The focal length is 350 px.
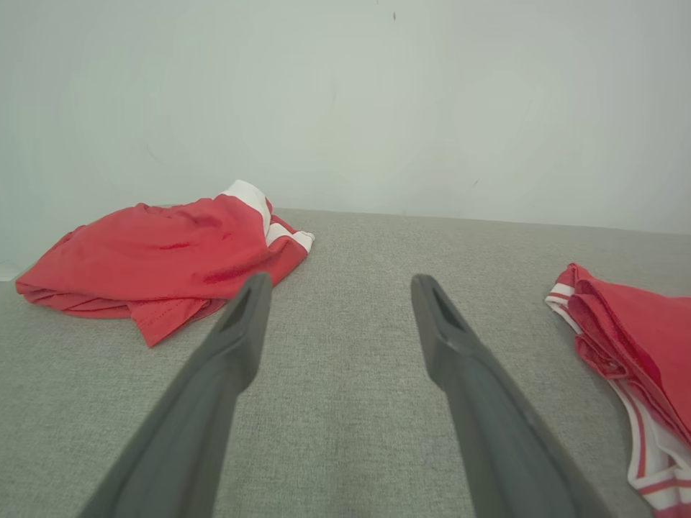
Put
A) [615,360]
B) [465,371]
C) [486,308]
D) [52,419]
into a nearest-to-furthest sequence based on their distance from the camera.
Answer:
[465,371] < [52,419] < [615,360] < [486,308]

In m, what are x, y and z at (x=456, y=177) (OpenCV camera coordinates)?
(0.198, -0.146, 0.638)

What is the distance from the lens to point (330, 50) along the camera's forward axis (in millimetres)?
539

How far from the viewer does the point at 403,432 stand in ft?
0.652

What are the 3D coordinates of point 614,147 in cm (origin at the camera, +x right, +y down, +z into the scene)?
(46.9, -19.4, 62.3)

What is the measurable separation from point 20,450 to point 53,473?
28 mm

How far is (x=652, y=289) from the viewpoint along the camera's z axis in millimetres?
342

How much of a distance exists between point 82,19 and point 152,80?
12.7 cm

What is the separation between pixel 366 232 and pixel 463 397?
33.6cm

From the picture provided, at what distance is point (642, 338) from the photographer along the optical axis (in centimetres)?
22.9

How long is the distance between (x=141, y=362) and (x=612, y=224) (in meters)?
0.816

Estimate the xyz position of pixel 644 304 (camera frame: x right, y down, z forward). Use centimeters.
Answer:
(21.2, 3.2, 24.9)

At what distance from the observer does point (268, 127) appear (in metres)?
0.585

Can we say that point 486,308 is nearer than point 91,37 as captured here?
Yes

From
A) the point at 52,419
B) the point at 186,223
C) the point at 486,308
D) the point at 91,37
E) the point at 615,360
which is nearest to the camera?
the point at 52,419

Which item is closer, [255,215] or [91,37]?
[255,215]

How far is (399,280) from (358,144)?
357mm

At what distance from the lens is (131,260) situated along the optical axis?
0.883ft

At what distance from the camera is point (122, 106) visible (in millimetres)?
559

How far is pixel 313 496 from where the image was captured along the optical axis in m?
0.169

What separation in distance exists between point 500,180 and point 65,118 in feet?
2.507

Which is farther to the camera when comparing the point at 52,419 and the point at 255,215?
the point at 255,215

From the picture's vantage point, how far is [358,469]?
0.181 m
